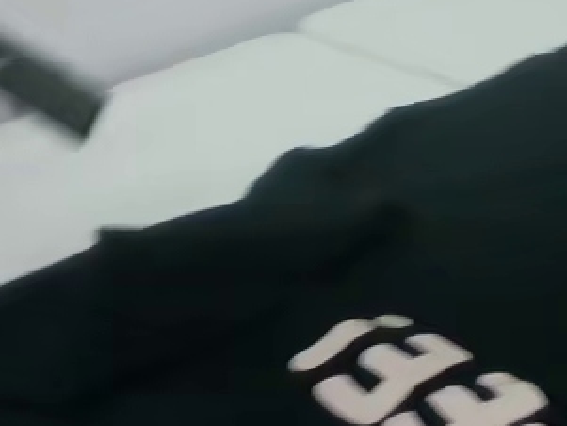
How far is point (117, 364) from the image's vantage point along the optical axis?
1.538ft

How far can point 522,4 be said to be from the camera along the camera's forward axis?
31.27 inches

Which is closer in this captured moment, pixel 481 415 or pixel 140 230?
pixel 481 415

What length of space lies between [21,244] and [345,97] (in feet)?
0.716

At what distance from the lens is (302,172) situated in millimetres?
593

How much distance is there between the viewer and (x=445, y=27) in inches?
30.88

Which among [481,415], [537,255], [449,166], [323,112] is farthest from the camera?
[323,112]

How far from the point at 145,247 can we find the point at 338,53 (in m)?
0.283

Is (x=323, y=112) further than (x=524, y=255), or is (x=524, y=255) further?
(x=323, y=112)

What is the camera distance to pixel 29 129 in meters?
0.758

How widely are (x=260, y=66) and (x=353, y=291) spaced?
1.092 ft

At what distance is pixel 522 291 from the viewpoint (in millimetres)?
457

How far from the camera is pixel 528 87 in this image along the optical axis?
0.653 m

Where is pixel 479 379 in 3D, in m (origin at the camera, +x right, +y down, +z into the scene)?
(0.071, 0.061, 0.409)

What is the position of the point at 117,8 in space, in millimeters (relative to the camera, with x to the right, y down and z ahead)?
(-113, -141, 803)

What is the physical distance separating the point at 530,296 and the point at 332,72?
325 mm

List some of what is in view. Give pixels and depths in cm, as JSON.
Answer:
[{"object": "letters", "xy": [473, 419], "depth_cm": 38.9}]

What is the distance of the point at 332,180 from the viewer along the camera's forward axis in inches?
23.03
